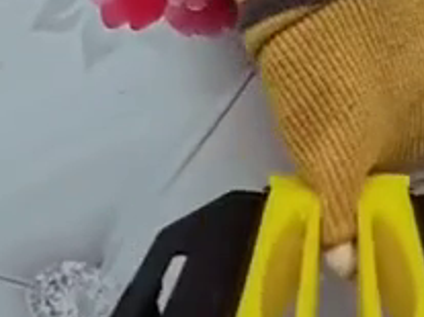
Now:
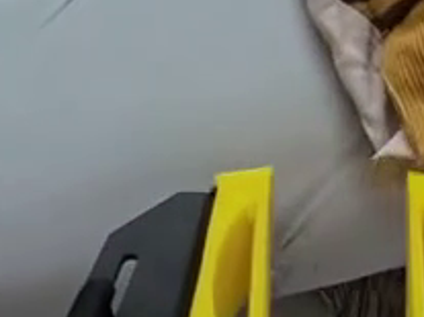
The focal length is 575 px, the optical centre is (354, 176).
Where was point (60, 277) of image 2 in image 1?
out of view
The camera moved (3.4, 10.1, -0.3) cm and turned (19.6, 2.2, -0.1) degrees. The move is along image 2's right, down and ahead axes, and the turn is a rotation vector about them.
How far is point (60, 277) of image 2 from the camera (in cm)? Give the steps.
In image 1: out of view, so can't triangulate
Depth by eye: about 16.3 cm
